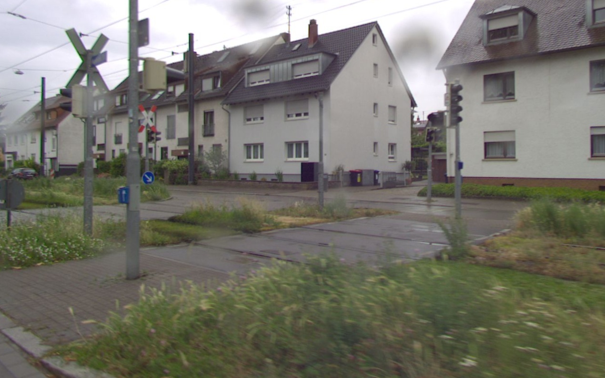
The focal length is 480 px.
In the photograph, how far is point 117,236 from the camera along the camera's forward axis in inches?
391

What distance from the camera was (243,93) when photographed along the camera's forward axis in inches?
1433

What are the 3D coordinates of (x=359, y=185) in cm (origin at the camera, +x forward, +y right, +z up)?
(3135, 382, 20)

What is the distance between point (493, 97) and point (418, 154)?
116 ft

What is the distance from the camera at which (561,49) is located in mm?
19437

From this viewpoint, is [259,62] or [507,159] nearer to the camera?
[507,159]

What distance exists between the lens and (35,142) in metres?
67.5

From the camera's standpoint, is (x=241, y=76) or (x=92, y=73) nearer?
(x=92, y=73)

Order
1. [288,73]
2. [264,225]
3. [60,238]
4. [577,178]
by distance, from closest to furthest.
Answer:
1. [60,238]
2. [264,225]
3. [577,178]
4. [288,73]

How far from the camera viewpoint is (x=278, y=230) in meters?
11.3

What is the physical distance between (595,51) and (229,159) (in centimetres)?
2589

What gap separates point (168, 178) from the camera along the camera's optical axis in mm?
38068

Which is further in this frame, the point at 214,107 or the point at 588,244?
the point at 214,107

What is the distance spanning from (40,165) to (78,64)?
5243 centimetres

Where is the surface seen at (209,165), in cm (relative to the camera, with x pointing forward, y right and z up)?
(3927, -750, 185)

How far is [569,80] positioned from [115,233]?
1911 centimetres

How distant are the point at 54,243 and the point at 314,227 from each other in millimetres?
5634

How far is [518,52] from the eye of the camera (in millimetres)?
21027

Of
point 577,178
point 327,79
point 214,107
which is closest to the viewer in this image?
point 577,178

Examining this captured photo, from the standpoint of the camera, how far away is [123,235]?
31.9 feet

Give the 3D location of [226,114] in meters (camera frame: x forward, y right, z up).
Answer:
(37.60, -5.93, 5.67)

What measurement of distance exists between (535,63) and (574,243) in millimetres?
14698

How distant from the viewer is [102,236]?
32.4 ft
